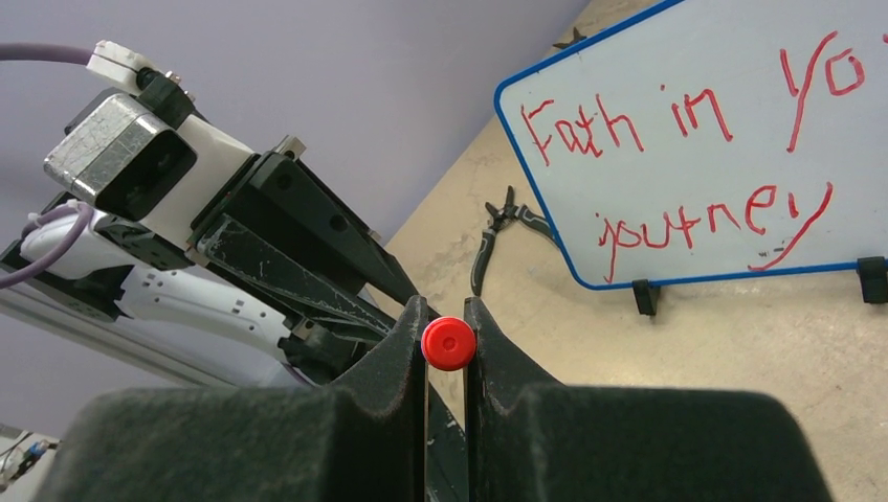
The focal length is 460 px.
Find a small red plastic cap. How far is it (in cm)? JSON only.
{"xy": [448, 344], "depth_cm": 8.7}
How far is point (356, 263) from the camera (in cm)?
23.0
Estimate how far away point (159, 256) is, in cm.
32.6
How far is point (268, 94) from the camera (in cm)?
67.0
